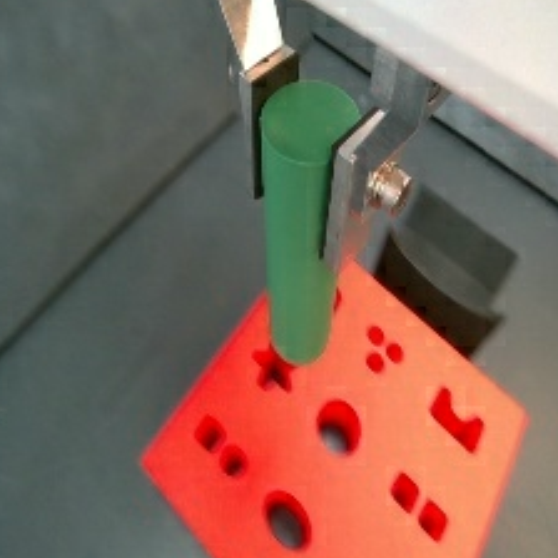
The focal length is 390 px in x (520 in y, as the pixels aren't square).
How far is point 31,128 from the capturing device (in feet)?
1.246

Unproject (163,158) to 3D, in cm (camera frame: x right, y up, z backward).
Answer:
(-13.9, 10.9, -46.9)

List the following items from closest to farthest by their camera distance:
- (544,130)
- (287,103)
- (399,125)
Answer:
(544,130), (399,125), (287,103)

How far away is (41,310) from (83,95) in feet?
0.567

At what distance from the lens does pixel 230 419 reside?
0.313 m

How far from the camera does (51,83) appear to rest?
0.387 metres

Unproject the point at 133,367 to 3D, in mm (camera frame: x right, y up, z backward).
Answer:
(-143, -65, -379)

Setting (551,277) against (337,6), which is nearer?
(337,6)

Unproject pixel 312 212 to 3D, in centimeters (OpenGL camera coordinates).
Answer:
(1.1, 1.6, -12.6)

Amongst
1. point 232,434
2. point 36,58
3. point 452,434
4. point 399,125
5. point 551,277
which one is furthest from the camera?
point 551,277

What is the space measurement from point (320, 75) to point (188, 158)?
215 mm

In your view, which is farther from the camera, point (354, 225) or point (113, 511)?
point (113, 511)

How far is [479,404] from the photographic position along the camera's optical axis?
0.328 metres

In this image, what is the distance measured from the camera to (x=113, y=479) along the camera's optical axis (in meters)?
0.337

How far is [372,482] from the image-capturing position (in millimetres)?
299

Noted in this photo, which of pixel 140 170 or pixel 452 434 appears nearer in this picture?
pixel 452 434

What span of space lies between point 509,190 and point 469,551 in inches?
14.05

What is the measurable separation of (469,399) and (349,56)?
41.2 cm

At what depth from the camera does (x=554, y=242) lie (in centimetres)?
46.8

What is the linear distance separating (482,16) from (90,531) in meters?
0.371

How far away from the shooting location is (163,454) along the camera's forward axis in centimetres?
30.0

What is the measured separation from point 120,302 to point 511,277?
435 millimetres

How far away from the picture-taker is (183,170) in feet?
1.591
